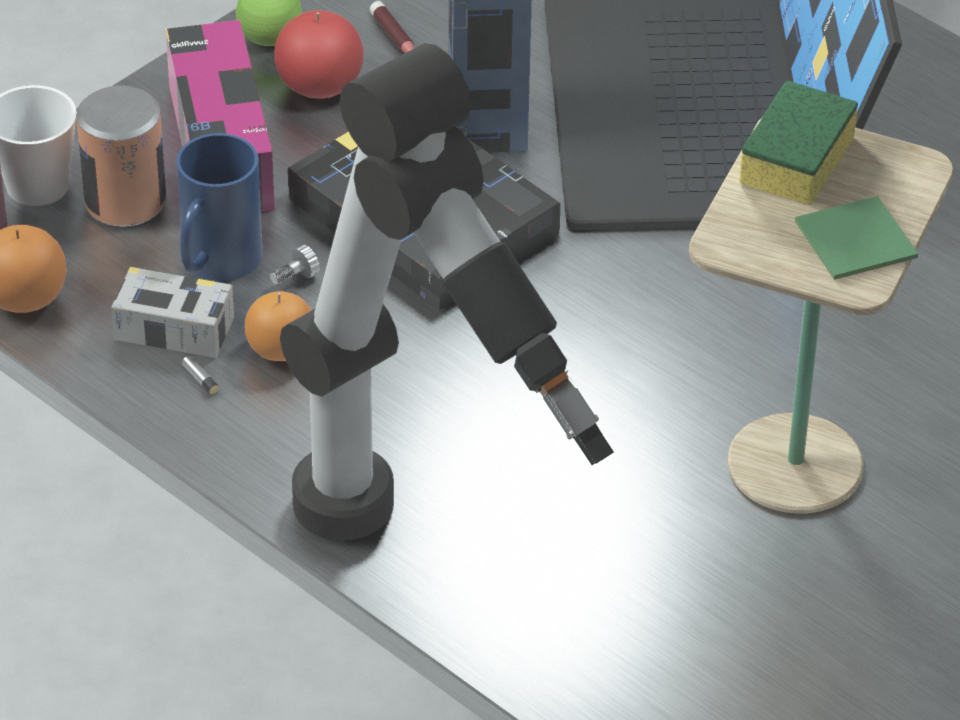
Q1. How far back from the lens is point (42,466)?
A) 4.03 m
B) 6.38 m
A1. A) 4.03 m

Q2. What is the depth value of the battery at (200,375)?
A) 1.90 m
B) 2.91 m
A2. B) 2.91 m

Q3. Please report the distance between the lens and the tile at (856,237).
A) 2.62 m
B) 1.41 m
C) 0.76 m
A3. A) 2.62 m

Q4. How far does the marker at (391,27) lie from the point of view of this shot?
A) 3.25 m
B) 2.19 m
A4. A) 3.25 m

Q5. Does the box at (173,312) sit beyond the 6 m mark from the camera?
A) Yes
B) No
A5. B) No

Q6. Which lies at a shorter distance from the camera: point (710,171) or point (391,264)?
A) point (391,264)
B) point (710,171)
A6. A) point (391,264)

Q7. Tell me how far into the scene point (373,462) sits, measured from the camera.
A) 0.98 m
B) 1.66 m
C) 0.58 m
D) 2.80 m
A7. D) 2.80 m

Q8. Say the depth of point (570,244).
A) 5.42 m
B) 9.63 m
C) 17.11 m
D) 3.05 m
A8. D) 3.05 m

